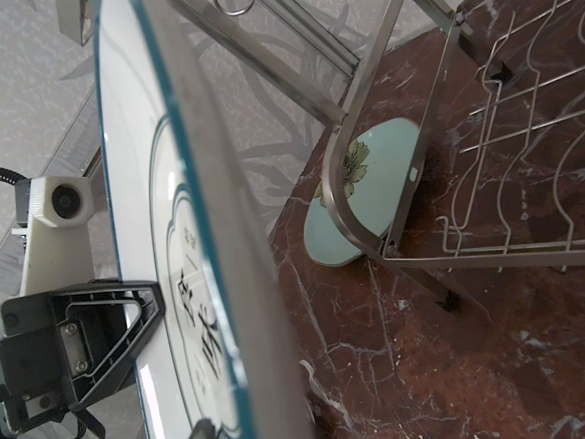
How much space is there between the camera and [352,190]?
521mm

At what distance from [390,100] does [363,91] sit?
29.8 cm

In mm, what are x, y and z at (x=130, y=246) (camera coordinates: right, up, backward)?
(-94, -15, -199)

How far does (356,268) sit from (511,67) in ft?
0.821

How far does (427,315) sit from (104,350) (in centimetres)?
26.3

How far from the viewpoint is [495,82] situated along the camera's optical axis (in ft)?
1.321

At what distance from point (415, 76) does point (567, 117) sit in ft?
0.844

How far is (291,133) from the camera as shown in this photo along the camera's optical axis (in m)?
0.785

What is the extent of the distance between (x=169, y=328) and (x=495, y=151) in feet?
1.084

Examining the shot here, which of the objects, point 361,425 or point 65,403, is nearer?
point 65,403

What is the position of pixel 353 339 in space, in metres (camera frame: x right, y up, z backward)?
(0.061, -0.119, -0.392)

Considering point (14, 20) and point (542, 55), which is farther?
point (14, 20)

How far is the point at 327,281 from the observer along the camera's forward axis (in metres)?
0.479

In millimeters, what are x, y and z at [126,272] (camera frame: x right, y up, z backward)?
(-105, -32, -217)

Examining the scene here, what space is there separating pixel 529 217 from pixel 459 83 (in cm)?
21.1

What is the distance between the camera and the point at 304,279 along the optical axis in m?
0.527

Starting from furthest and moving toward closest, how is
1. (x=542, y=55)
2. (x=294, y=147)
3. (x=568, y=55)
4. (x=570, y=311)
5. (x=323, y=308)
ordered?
(x=294, y=147) > (x=323, y=308) > (x=542, y=55) > (x=568, y=55) > (x=570, y=311)

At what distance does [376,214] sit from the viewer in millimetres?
448

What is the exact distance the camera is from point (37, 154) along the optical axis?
0.596 m

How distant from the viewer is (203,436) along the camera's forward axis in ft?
0.269

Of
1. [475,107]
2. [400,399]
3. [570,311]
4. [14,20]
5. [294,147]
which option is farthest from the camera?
[294,147]

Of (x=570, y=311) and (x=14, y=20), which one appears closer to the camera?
(x=570, y=311)

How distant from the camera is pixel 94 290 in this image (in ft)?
0.626
